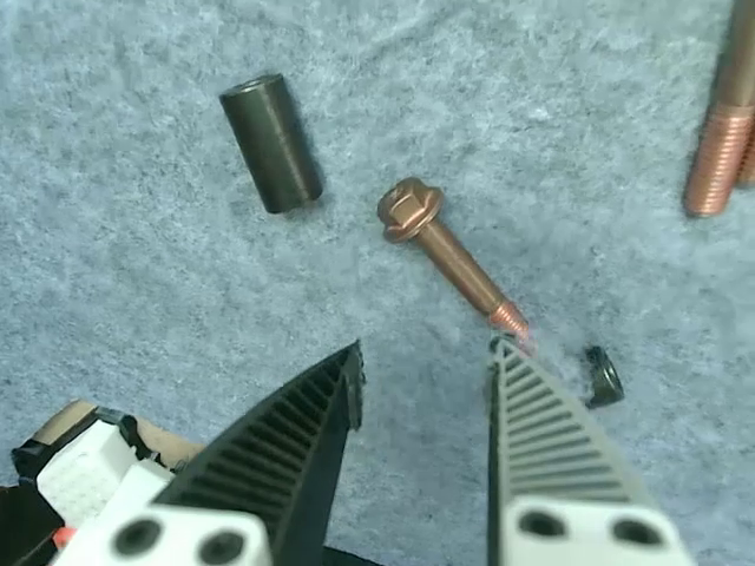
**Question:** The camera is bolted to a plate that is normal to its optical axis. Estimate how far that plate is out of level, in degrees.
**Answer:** 33 degrees

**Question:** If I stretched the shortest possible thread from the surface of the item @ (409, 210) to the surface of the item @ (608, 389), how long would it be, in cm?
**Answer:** 2.1 centimeters

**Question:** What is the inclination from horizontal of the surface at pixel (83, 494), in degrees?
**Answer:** 3 degrees

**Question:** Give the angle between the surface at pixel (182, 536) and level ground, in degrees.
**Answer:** 78 degrees

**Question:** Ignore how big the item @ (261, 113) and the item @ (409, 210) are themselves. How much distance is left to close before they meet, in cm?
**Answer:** 1.6 centimeters

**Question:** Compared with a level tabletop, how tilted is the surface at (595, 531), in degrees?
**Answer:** 78 degrees

